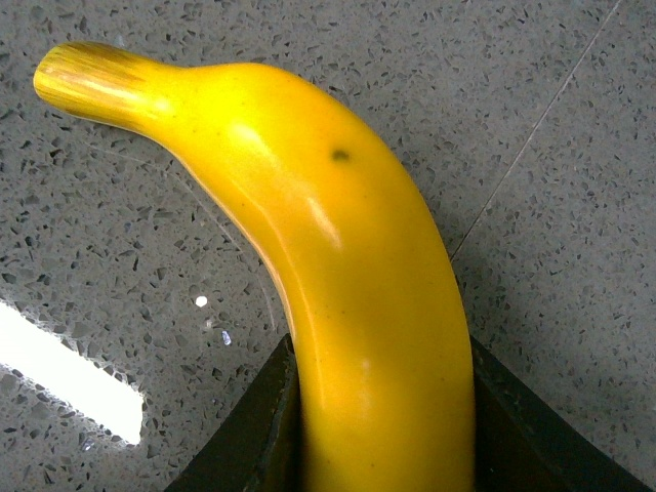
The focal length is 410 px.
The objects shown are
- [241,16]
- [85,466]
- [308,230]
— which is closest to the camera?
[308,230]

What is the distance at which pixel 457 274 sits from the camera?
0.407ft

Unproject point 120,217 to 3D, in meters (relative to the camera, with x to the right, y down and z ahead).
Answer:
(-0.053, -0.009, 0.104)

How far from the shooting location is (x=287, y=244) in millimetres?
74

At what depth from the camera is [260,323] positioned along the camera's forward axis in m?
0.109

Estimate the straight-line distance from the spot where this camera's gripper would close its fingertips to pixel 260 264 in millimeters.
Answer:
34

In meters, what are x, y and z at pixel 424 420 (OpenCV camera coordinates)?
(0.016, 0.029, 0.069)

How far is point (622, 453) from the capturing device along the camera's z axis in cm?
12.9

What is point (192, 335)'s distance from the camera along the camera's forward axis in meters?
0.105

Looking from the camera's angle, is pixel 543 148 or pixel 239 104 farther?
pixel 543 148

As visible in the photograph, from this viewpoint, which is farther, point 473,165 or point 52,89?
point 473,165

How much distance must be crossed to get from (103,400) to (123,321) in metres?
0.019

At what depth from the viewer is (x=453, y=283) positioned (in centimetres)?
7.9

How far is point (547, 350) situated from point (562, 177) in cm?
5.8

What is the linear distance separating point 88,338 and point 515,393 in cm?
9.7

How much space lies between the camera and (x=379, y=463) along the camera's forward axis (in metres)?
0.068

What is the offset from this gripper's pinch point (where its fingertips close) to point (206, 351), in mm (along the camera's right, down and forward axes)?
(-39, 3, 5)

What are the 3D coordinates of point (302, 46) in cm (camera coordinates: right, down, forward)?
(-0.8, -6.1, 12.1)

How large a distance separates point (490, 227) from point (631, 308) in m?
0.059

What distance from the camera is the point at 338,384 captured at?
70 mm

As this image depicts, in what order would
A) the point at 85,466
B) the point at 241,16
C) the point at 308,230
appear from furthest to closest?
the point at 241,16
the point at 85,466
the point at 308,230

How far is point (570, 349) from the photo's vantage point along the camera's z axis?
0.130 meters

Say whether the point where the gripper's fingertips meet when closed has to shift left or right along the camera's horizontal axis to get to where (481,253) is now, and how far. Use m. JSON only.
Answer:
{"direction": "right", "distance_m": 0.039}

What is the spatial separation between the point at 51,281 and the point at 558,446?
112 millimetres

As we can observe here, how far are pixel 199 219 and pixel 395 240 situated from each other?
0.193 feet

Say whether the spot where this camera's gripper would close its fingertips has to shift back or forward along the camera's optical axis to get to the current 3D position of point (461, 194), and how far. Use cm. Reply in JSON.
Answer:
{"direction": "forward", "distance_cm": 2.7}

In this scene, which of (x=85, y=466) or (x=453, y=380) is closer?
(x=453, y=380)
